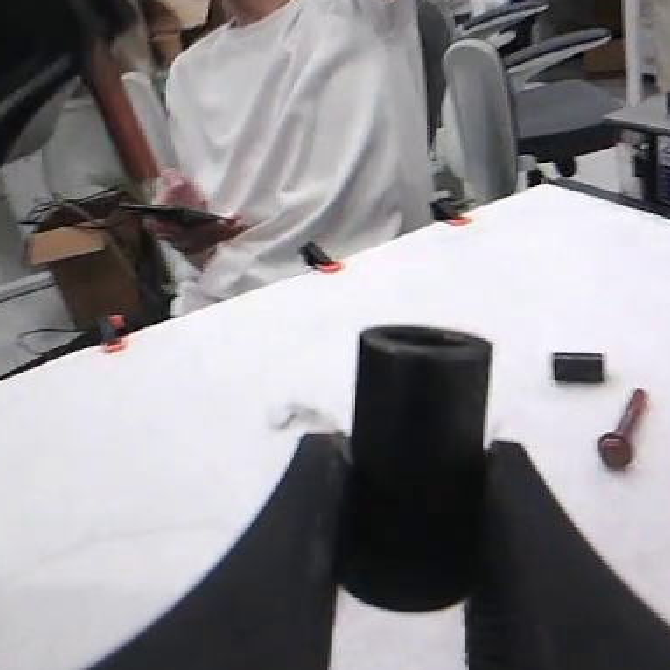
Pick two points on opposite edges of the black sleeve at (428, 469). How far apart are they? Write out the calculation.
Physical span ≈ 1.7 cm
Edges: (352, 464), (485, 474)
Span in pixels = √((485 - 352)² + (474 - 464)²) = 133 px
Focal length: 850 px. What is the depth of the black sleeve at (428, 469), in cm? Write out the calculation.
Distance = focal length · physical span / span in pixels = 850 · 1.7 / 133 = 10.9 cm
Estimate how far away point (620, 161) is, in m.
0.885
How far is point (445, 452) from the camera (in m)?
0.108
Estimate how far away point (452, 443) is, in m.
0.108
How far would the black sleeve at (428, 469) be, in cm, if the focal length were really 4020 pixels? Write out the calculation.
Distance = focal length · physical span / span in pixels = 4020 · 1.7 / 133 = 51.4 cm
